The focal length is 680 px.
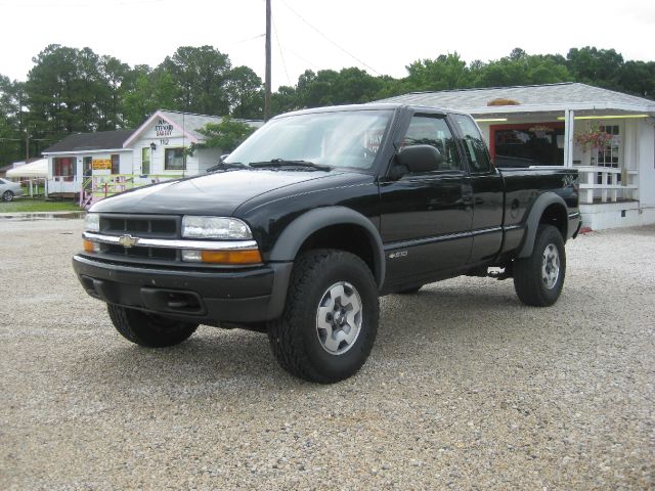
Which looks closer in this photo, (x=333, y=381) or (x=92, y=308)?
(x=333, y=381)

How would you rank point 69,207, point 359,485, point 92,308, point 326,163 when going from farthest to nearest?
point 69,207 > point 92,308 > point 326,163 > point 359,485

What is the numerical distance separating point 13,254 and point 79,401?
846 cm

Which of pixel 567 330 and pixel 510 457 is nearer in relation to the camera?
pixel 510 457

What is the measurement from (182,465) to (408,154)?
2.53 meters

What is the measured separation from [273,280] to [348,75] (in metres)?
65.4

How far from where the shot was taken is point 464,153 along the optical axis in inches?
223

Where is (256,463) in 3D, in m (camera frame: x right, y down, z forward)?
(-0.33, 1.02, 3.19)

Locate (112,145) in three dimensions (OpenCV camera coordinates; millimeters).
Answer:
(-12165, -5635, 38438)

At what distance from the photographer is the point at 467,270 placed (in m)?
5.88

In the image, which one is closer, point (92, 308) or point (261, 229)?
point (261, 229)

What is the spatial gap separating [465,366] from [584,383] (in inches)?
31.0

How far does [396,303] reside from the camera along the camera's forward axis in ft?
23.4

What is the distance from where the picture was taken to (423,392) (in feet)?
13.7

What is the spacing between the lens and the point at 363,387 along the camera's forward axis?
14.0ft

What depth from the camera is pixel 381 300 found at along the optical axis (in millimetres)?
7328

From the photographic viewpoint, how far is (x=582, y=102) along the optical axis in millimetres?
16438

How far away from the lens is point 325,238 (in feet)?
14.7

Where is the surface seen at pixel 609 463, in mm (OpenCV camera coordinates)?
(1317, 1021, 3180)

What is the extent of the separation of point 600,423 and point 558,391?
1.78 feet

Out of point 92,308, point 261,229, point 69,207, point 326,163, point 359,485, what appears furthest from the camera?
point 69,207

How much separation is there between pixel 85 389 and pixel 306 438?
1.63 metres

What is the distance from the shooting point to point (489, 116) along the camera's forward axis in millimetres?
19500
